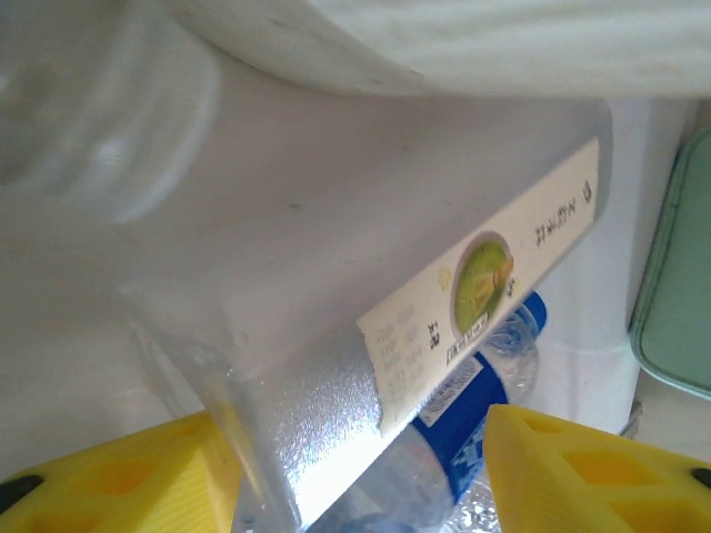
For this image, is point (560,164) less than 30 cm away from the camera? yes
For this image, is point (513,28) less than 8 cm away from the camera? yes
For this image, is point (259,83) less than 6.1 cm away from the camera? no
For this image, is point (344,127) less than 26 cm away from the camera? yes
